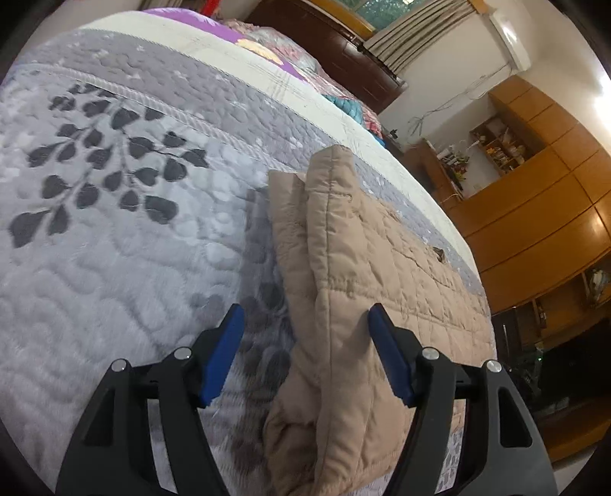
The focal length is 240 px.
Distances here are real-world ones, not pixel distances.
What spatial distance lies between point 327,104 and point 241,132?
310mm

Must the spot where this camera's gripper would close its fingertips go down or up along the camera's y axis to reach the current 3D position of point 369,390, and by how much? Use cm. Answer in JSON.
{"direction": "down", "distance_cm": 3.4}

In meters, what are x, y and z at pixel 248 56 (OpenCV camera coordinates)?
(-0.115, -0.377, 0.327)

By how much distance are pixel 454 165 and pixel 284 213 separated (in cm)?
318.6

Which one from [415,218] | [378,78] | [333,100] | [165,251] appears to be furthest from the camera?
[378,78]

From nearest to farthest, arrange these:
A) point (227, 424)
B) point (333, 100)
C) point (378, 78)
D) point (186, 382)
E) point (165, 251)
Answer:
point (186, 382), point (227, 424), point (165, 251), point (333, 100), point (378, 78)

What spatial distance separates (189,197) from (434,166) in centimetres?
267.5

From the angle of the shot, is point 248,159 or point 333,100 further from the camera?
point 333,100

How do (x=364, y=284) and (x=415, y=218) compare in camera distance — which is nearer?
(x=364, y=284)

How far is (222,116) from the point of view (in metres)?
0.199

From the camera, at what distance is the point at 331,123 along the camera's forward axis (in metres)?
0.375

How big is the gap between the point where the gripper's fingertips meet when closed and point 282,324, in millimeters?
29

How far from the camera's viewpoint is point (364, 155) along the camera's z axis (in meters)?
0.398

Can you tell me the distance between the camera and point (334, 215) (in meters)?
0.143

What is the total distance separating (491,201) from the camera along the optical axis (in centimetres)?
154.6

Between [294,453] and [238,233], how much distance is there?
145mm

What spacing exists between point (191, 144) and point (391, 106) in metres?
2.711

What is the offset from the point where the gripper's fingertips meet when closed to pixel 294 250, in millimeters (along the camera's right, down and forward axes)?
(-7, -35, 6)

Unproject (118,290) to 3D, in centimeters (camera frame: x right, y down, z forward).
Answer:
(-9.9, 2.1, 9.2)

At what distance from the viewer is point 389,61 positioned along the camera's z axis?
5.439 ft

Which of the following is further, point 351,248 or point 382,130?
point 382,130

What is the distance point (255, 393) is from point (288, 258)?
0.083 metres

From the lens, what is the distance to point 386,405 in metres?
0.100

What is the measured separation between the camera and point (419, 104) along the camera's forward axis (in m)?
2.091

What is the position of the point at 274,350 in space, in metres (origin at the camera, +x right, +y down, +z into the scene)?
(-0.021, 0.062, 0.138)

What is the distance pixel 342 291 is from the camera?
121mm

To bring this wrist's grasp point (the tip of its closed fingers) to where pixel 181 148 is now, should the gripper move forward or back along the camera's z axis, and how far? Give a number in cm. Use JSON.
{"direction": "forward", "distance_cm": 2.3}
